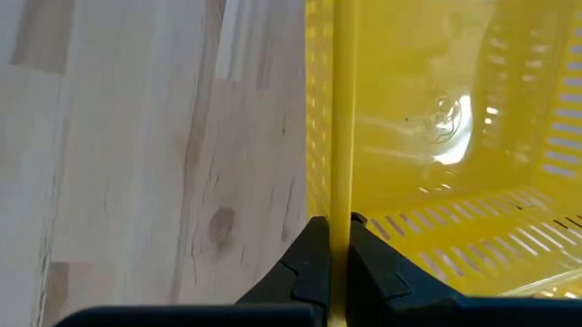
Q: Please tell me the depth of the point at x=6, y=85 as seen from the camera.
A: It's about 8.7 inches away.
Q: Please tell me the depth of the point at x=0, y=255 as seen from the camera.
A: It's about 8.8 inches away.
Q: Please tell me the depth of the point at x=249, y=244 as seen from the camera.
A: It's about 10.2 inches away.
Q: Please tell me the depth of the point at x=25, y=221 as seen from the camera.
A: It's about 8.9 inches away.
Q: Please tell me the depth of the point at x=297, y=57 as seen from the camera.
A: It's about 10.3 inches away.
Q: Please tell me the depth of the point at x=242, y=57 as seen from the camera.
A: It's about 9.9 inches away.
